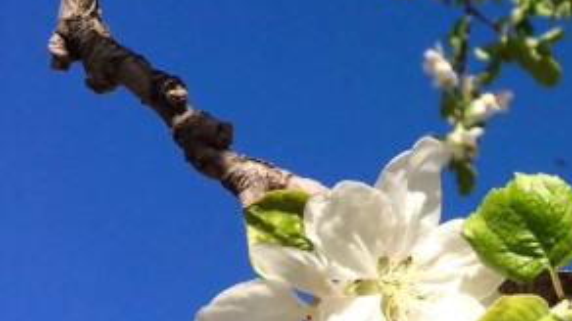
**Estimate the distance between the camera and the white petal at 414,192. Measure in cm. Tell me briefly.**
The depth of the white petal at 414,192 is 26.7 centimeters.

